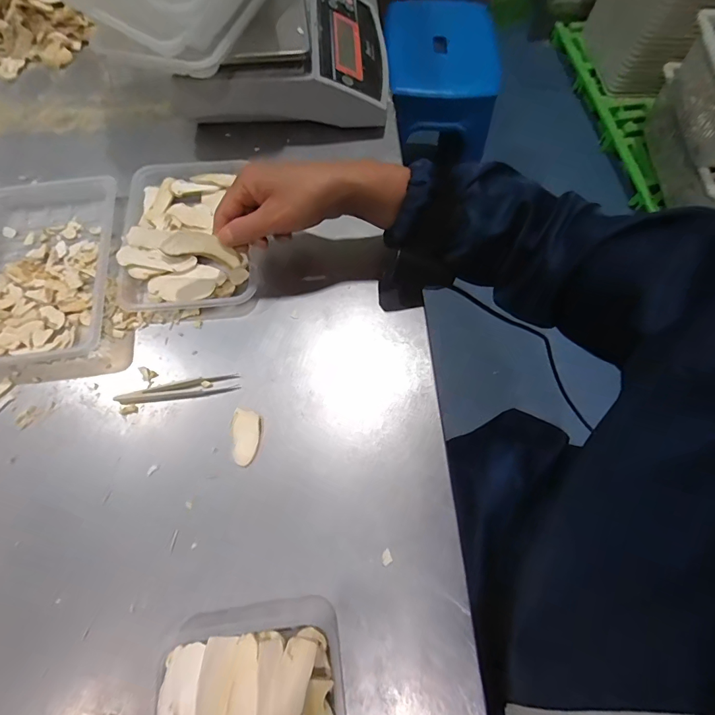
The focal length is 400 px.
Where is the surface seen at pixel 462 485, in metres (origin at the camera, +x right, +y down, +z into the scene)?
(0.120, 0.146, 0.452)

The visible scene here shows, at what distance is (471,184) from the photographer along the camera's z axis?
35.3 centimetres

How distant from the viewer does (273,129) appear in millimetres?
479

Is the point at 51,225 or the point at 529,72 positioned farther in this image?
the point at 529,72

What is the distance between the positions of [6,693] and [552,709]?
395mm

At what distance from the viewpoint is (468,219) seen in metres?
0.351

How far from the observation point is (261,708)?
27.1 cm

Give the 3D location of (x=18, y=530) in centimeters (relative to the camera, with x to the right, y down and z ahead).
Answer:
(-29.4, 15.0, 34.4)

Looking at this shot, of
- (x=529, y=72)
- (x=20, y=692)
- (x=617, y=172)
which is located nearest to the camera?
(x=20, y=692)

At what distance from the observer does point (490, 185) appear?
1.178ft

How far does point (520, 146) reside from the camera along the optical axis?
1.593m

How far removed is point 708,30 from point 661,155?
337 millimetres

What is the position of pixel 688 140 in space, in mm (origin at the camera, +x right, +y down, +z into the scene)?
(1036, -679, 1239)

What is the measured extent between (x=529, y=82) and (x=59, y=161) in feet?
4.787

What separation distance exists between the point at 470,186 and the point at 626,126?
6.336 ft

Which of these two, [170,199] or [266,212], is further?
[170,199]

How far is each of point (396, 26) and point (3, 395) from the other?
44.44 inches

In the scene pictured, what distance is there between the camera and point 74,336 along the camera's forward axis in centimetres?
38.0

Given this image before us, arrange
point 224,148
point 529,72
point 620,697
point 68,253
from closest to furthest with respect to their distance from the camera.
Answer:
point 620,697, point 68,253, point 224,148, point 529,72

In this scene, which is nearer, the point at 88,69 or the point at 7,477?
the point at 7,477

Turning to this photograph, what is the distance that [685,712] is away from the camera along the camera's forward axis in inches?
7.23

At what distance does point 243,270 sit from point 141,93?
1.003 ft

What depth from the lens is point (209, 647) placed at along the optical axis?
28.6cm
